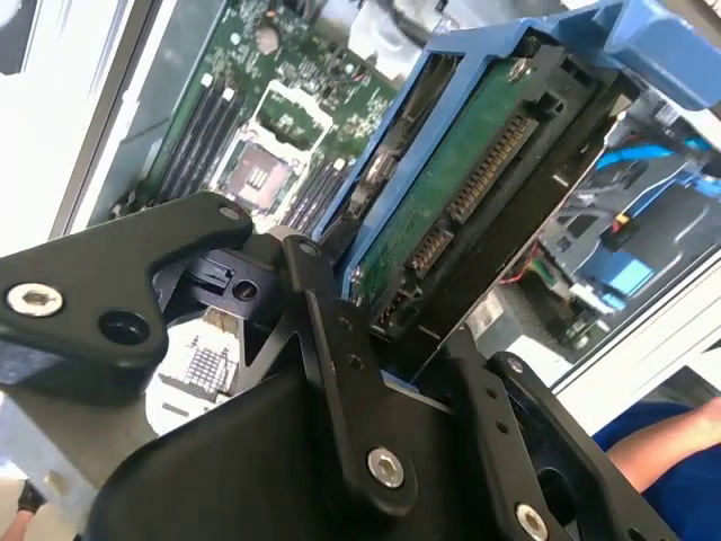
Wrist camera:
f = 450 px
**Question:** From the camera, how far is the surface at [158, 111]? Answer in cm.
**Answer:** It's roughly 36.7 centimetres from the lens.

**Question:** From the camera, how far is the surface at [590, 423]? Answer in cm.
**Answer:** It's roughly 42.0 centimetres from the lens.

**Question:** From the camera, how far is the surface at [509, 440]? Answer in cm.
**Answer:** It's roughly 8.5 centimetres from the lens.

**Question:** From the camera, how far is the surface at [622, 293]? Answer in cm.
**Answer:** It's roughly 35.7 centimetres from the lens.

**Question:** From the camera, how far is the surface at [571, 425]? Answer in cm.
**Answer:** It's roughly 10.4 centimetres from the lens.

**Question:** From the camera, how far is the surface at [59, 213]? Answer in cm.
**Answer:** It's roughly 31.8 centimetres from the lens.

